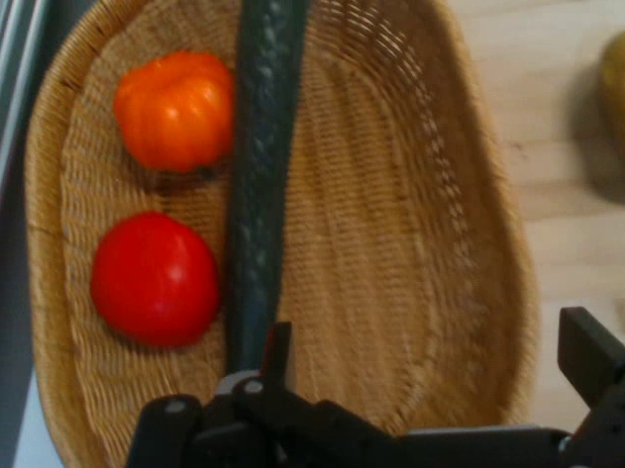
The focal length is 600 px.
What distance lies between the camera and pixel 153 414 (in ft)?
0.396

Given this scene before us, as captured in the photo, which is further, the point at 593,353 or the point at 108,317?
the point at 108,317

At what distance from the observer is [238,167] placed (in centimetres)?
33.9

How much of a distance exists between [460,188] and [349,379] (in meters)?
0.128

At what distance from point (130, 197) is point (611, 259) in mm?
302

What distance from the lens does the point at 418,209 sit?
365 millimetres

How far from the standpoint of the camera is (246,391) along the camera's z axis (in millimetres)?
128

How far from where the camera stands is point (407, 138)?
377mm

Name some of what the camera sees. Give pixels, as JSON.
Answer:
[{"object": "potato", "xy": [619, 96]}]

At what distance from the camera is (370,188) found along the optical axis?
37.7 cm

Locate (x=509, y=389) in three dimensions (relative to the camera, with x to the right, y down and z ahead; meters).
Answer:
(0.093, 0.074, 0.285)

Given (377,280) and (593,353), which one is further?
(377,280)

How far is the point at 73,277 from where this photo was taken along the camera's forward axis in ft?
1.168

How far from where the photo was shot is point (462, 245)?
343 millimetres

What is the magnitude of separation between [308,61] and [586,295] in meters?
0.229

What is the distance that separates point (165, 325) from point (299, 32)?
0.180 meters

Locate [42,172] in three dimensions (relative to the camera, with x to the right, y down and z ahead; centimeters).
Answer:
(-15.8, -3.6, 35.4)

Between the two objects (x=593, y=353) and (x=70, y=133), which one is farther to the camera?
(x=70, y=133)
